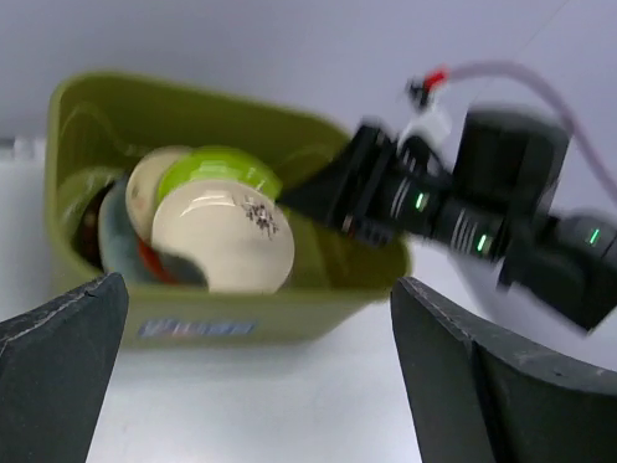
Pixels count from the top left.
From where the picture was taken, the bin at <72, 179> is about 56.1 cm away.
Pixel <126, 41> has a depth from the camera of 54.6 cm.
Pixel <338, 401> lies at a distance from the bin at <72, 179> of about 41.8 cm.
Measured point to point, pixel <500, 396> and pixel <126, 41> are 58.0 cm apart.
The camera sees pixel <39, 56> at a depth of 51.9 cm.
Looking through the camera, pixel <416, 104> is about 44.6 cm away.
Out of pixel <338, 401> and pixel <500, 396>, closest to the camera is pixel <500, 396>.
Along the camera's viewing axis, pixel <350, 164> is 42.2 cm out.
